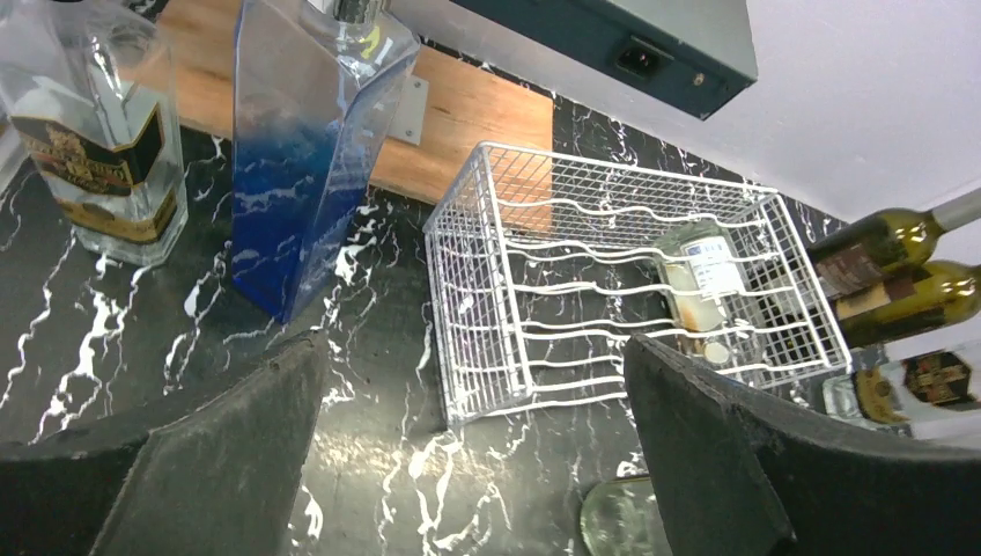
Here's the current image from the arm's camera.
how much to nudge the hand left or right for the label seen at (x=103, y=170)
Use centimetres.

Left 21.5 cm

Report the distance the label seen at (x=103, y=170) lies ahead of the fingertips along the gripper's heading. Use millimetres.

Approximately 149 mm

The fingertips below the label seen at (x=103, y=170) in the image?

Yes

